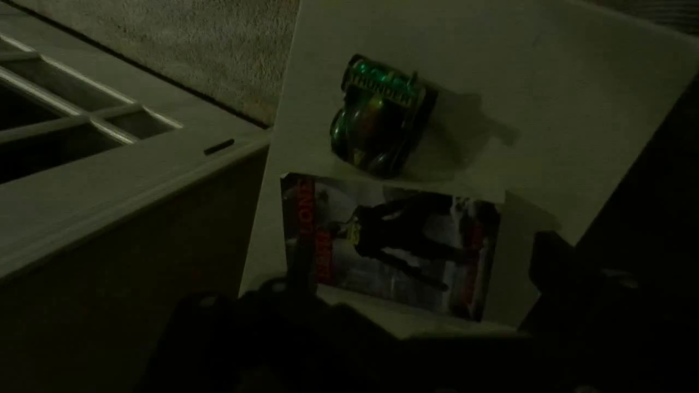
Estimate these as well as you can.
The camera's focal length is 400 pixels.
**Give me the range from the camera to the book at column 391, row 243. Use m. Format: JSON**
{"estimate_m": 0.317}

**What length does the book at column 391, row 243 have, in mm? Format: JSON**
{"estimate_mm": 170}

